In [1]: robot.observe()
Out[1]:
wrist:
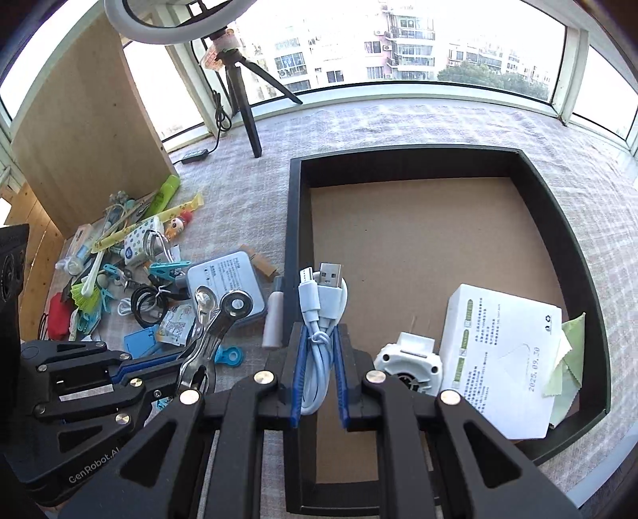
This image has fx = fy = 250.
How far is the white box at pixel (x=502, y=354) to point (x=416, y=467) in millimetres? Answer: It's about 151 millimeters.
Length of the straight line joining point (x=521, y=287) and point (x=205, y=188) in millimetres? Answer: Straight line: 437 millimeters.
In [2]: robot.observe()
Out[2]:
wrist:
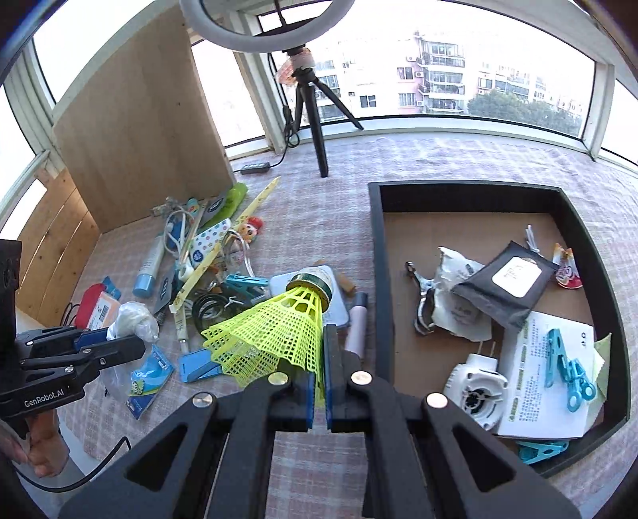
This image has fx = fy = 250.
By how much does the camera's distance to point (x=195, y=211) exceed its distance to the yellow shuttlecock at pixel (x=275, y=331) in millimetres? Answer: Around 296 millimeters deeper.
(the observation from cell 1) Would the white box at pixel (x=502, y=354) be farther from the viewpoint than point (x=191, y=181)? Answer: no
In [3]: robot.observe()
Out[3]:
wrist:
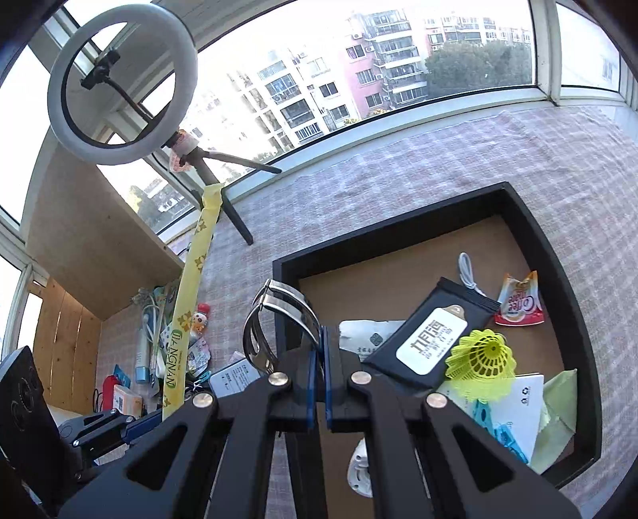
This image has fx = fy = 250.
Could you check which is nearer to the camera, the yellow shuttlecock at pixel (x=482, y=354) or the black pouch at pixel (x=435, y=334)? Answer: The closer one is the yellow shuttlecock.
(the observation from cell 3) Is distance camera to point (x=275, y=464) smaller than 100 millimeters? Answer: no
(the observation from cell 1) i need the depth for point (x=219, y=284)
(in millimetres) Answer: That's 208 millimeters.
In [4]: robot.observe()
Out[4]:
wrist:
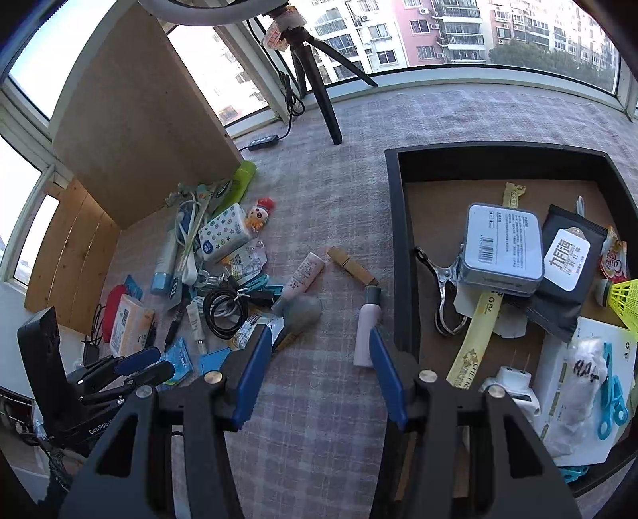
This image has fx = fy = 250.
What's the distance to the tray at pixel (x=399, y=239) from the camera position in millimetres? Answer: 177 millimeters from the camera.
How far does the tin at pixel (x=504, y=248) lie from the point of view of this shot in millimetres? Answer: Looks like 139 millimeters.
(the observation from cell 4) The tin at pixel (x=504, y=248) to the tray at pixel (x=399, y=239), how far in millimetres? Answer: 82 millimeters or so.
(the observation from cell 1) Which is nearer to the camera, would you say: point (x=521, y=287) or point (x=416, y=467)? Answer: Point (x=416, y=467) is the nearer one.
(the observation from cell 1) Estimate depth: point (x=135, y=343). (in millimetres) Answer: The depth is 230 millimeters.
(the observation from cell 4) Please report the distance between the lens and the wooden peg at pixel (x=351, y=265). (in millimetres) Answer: Roughly 227 millimeters.
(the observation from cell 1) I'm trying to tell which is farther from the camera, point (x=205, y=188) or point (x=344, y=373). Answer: point (x=205, y=188)
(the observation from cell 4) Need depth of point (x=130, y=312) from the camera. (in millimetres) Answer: I'd say 300 millimeters.
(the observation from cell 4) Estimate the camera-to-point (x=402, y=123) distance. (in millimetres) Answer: Depth: 290 millimeters.
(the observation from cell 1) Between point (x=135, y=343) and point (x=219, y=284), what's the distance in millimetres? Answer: roughly 158 millimeters
